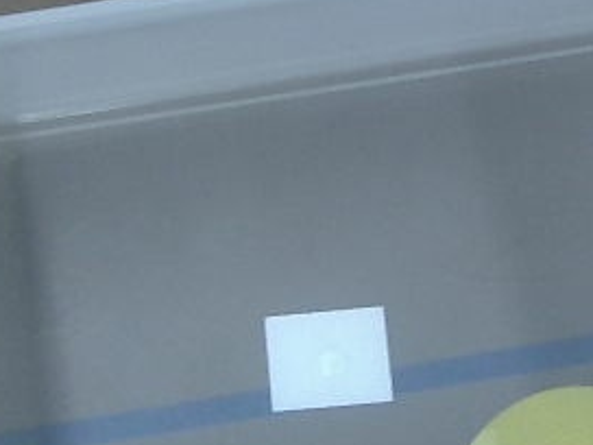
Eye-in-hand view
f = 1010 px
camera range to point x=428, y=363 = 362 mm
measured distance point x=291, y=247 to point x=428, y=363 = 64 mm
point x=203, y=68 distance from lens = 378 mm
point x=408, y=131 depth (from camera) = 366 mm
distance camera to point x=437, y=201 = 364 mm
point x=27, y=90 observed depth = 388 mm
